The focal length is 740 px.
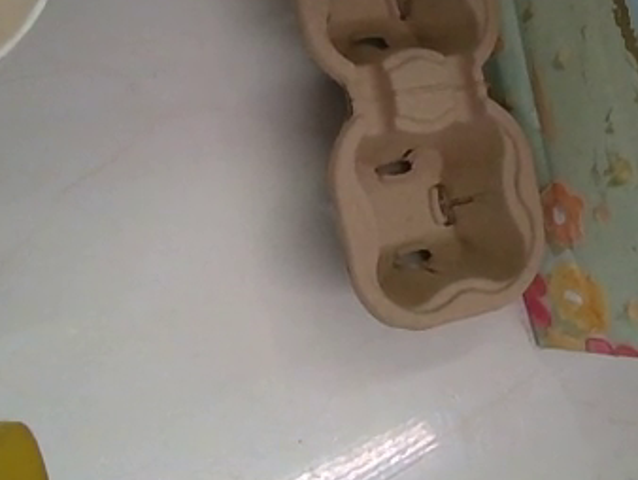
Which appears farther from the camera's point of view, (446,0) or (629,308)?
(446,0)

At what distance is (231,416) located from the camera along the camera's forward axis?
343 millimetres

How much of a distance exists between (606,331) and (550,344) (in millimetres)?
45

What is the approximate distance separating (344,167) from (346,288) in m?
0.076

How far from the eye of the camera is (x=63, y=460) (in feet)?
1.031

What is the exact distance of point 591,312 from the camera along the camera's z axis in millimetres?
350

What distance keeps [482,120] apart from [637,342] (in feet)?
0.416

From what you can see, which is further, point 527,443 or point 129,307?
point 527,443

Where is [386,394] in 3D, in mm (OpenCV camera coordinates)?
(34, 76, 375)

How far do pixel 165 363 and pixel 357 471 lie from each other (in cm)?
10.9

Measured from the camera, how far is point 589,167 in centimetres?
32.1

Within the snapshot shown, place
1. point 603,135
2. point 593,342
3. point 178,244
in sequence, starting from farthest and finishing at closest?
point 593,342 → point 178,244 → point 603,135

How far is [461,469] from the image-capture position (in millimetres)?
392

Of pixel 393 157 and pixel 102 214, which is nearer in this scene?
pixel 102 214

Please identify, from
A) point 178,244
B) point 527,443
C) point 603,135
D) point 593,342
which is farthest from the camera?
point 527,443

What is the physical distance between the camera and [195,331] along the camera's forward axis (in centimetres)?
33.8

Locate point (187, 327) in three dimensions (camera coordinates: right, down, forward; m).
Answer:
(-0.056, 0.038, 0.336)

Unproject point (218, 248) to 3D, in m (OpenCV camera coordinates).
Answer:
(-0.045, 0.003, 0.343)

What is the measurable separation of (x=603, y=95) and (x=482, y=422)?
0.188 m

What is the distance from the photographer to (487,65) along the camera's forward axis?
369 millimetres

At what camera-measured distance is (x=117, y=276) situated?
0.325 meters

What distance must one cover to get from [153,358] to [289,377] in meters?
0.063

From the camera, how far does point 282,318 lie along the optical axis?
35.4cm
